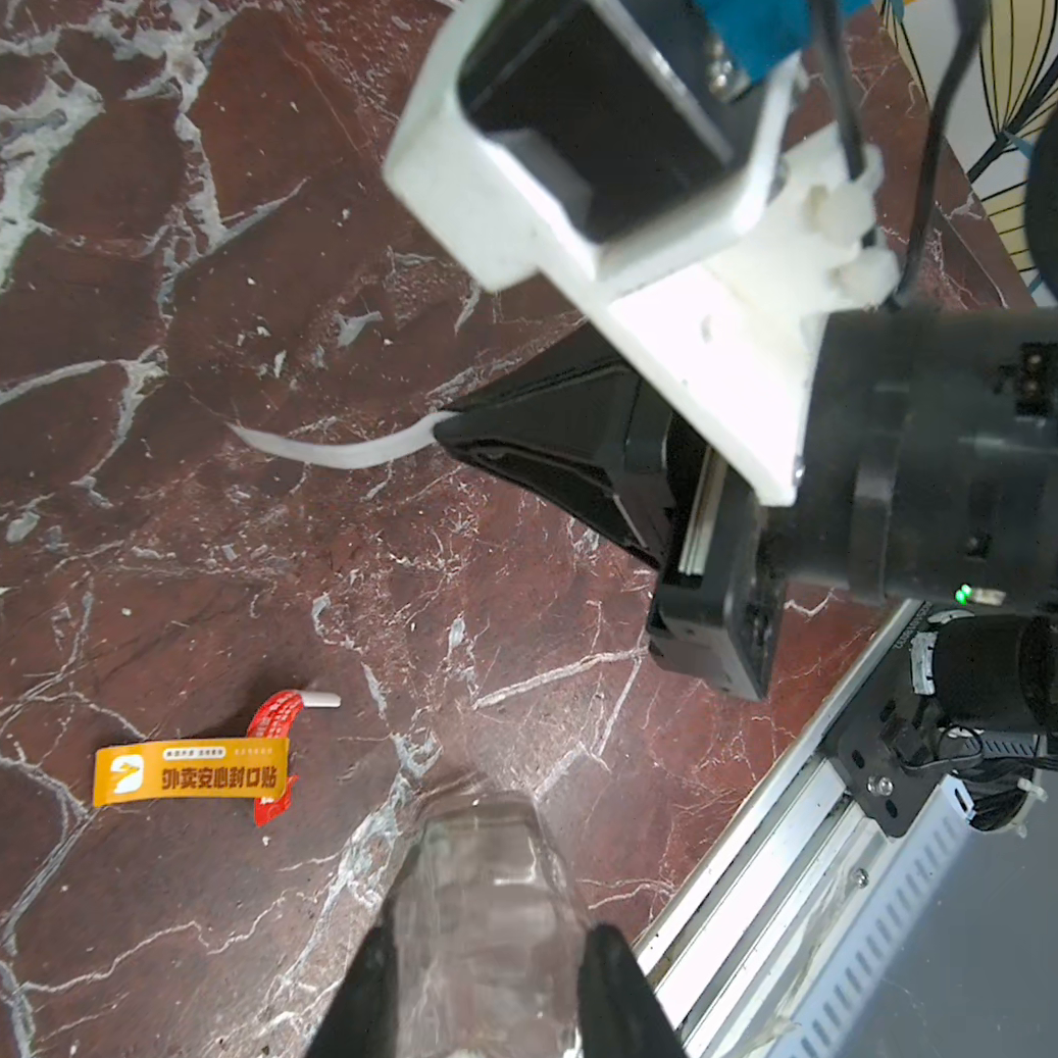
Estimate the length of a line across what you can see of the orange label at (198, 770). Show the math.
Physical size ≈ 7.1 cm
Endpoints: (95, 775), (285, 767)
Size in the image = √((285 - 95)² + (775 - 767)²) = 190 px
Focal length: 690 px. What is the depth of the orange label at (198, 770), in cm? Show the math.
Distance = focal length · physical size / size in the image = 690 · 7.1 / 190 = 25.8 cm
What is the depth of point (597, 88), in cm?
8.1
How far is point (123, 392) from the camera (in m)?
0.282
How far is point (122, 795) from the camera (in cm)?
26.4
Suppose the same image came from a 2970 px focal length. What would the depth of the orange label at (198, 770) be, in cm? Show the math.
Distance = focal length · physical size / size in the image = 2970 · 7.1 / 190 = 111.0 cm
